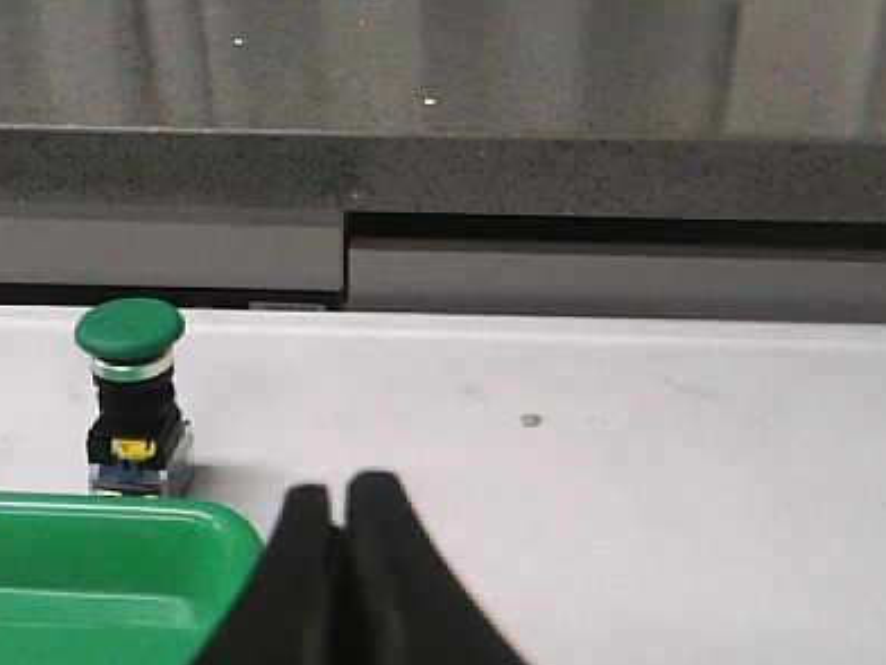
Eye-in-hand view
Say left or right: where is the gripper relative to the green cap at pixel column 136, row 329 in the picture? Right
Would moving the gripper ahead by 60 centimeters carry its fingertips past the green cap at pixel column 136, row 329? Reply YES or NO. YES
